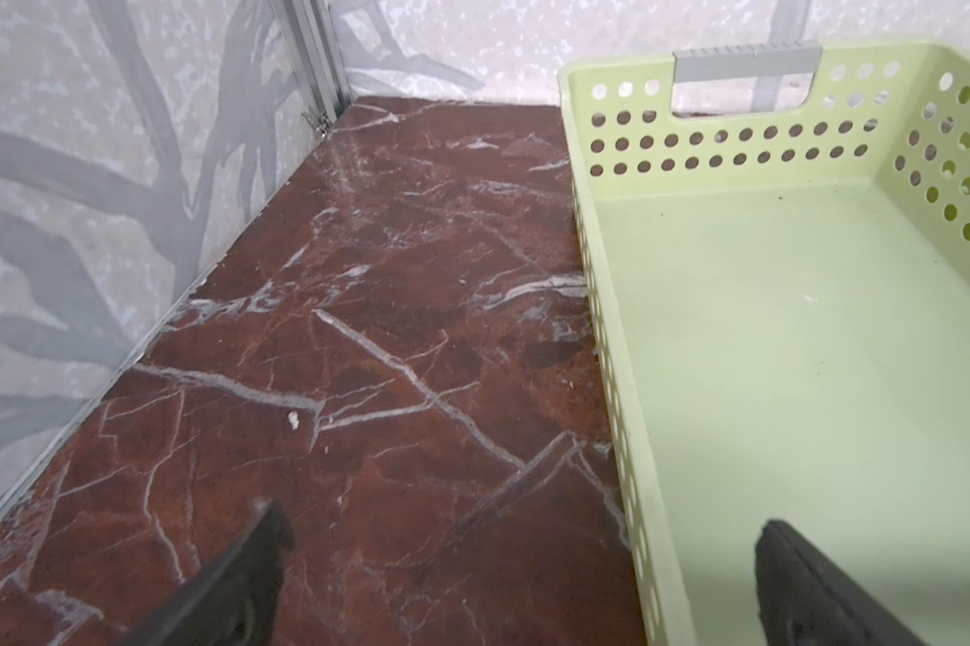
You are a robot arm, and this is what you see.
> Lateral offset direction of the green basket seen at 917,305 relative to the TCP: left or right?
right
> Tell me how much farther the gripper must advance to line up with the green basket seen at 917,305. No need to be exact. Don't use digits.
fifteen centimetres
